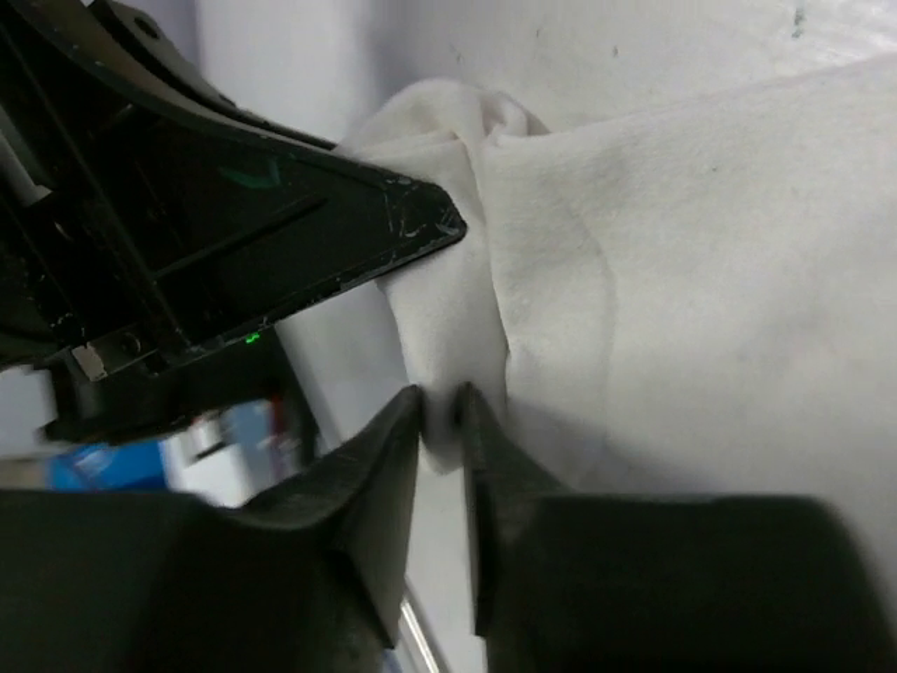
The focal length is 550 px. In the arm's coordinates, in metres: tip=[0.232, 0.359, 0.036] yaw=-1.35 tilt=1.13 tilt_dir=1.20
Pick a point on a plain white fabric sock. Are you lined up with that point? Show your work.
Plain white fabric sock: pixel (665, 295)
Going straight down, the gripper lands at: (440, 402)
Error right in the image: about 0.050 m
Error up in the image: about 0.039 m
Image right, in the arm's axes = (cos(yaw), sin(yaw)) = (cos(-1.35), sin(-1.35)) = (0.219, -0.976)
Image up, in the arm's axes = (-sin(yaw), cos(yaw)) = (0.976, 0.219)
Move = error right * image right + error up * image up = 0.050 * (0.219, -0.976) + 0.039 * (0.976, 0.219) = (0.049, -0.040) m
New position = tip + move = (0.232, 0.359) + (0.049, -0.040) = (0.281, 0.319) m
Distance to move = sqrt(0.049^2 + (-0.040)^2) = 0.063 m
Lined up (within 0.02 m)? 0.063 >= 0.02, so no
